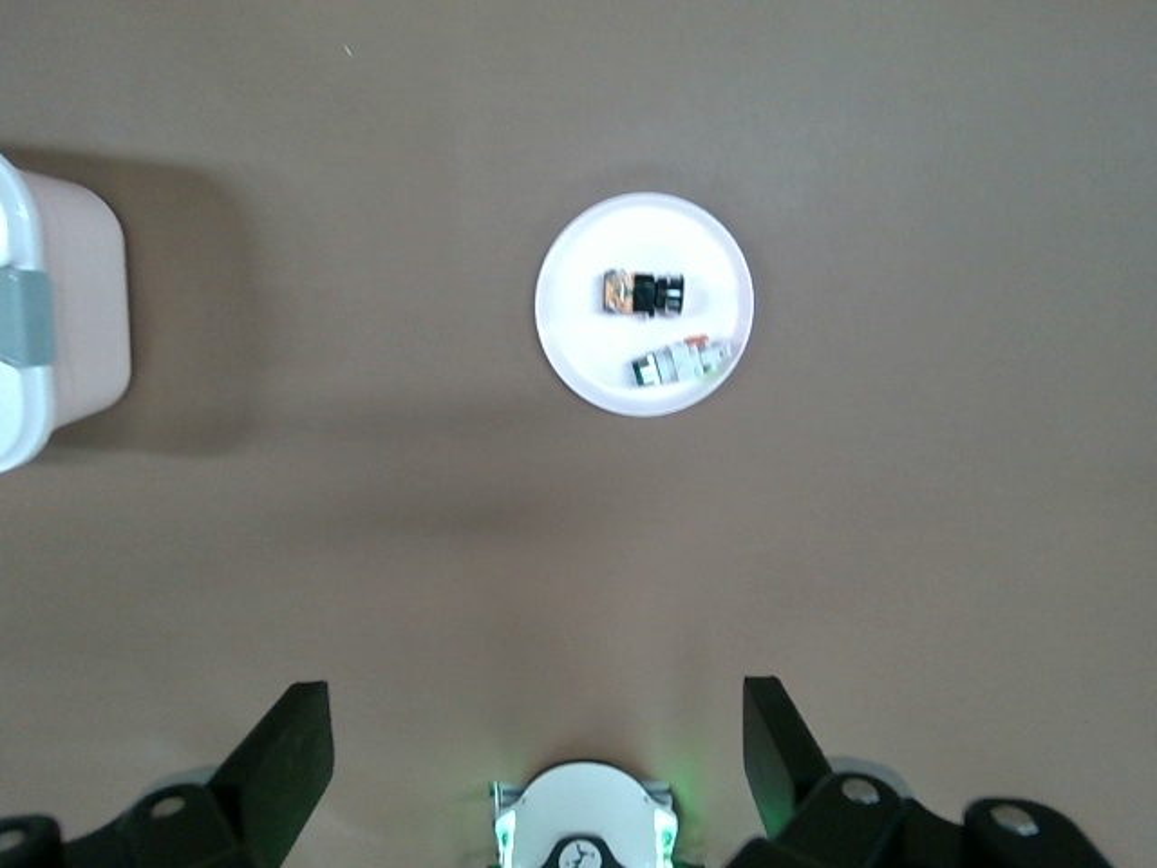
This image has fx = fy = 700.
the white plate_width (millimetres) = 185
